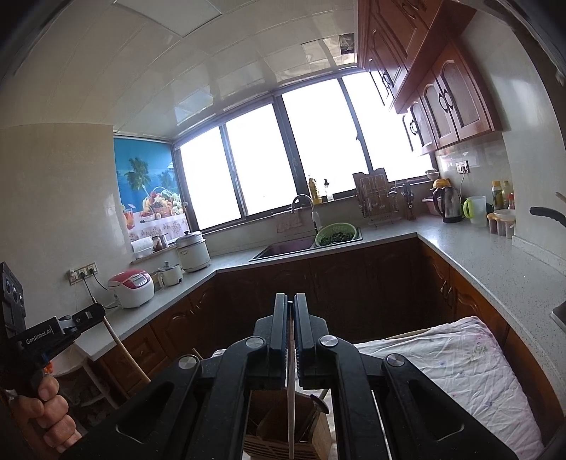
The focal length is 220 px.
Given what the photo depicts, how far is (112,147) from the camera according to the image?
127.1 centimetres

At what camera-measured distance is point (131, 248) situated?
143.5 cm

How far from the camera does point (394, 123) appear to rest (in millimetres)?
1600

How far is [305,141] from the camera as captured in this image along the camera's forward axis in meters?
1.91

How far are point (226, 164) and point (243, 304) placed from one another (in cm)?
146.5

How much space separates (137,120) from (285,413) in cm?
227.8

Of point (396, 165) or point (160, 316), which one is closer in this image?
point (160, 316)

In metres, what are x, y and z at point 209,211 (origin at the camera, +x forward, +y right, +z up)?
(2.361, -0.893, 0.355)

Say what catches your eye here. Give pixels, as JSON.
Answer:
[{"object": "pale thin utensil", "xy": [291, 407]}]

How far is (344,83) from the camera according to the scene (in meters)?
1.65

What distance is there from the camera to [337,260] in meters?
1.32

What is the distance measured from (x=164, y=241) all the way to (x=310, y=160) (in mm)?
1560

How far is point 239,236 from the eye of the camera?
6.989ft

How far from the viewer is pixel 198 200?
2.37 meters

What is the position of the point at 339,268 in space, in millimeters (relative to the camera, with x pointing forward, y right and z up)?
(1324, 321, -155)

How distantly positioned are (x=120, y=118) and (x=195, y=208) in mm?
1398

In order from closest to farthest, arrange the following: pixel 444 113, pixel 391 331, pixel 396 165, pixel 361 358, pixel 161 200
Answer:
1. pixel 361 358
2. pixel 444 113
3. pixel 391 331
4. pixel 396 165
5. pixel 161 200
